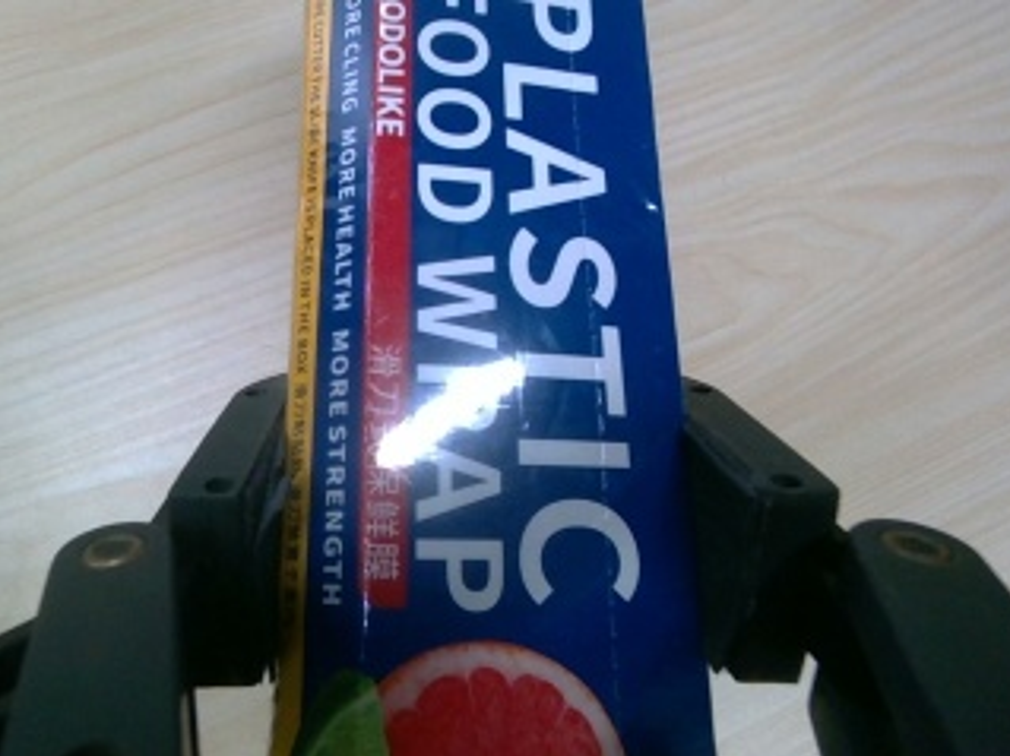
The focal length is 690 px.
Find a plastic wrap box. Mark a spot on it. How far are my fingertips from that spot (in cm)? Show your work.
Where the fingertips would meet: at (464, 425), depth: about 11.4 cm
Plastic wrap box: at (495, 393), depth: about 8.6 cm
Forward = object depth - fingertip depth = 8.6 - 11.4 = -2.8 cm
Right of the fingertips: about 0.2 cm
Down from the fingertips: about -0.6 cm
Straight-line distance = sqrt(forward^2 + right^2 + down^2) = sqrt((-2.8)^2 + 0.2^2 + (-0.6)^2) = 2.9 cm
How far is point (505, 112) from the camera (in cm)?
10.0
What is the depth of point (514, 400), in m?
0.086
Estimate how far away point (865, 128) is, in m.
0.261
